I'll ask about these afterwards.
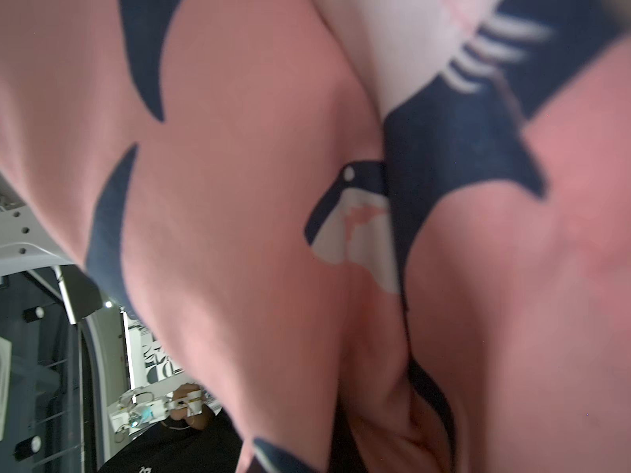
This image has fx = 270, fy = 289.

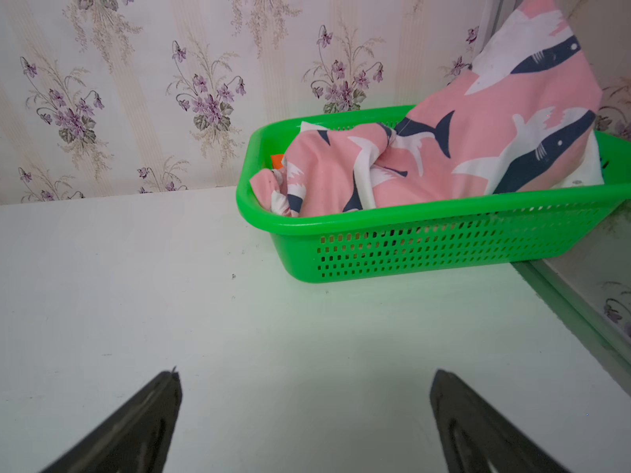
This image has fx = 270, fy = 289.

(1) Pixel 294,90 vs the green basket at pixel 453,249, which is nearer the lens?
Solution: green basket at pixel 453,249
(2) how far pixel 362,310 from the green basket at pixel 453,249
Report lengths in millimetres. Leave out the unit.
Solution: 102
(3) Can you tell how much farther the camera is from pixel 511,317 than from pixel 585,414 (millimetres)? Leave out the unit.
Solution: 57
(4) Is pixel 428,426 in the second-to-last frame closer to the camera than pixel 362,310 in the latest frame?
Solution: yes
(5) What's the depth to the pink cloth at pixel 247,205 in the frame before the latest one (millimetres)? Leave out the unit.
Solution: 50
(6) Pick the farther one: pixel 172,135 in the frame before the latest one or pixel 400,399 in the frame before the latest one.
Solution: pixel 400,399 in the frame before the latest one
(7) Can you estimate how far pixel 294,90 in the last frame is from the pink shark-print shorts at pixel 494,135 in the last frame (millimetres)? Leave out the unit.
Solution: 286
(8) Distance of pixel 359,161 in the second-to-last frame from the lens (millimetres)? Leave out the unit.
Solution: 57
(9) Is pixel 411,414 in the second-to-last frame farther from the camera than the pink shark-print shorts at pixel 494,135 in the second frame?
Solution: no
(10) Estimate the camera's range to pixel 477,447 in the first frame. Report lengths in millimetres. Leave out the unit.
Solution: 63
